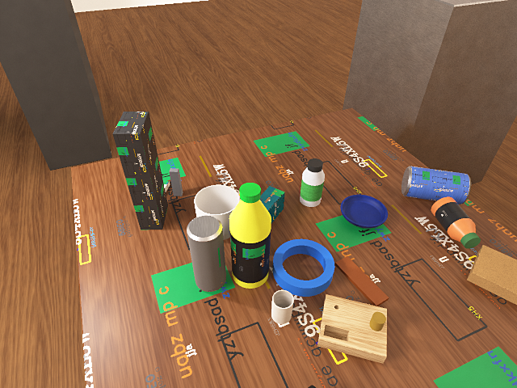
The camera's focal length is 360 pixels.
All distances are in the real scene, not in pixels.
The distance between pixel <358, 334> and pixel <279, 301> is 5.0 inches.
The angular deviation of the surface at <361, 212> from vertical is 90 deg.
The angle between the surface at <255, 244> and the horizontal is 90 deg.
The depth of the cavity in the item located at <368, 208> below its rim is 0.5 inches.
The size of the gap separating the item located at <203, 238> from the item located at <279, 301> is 3.6 inches.
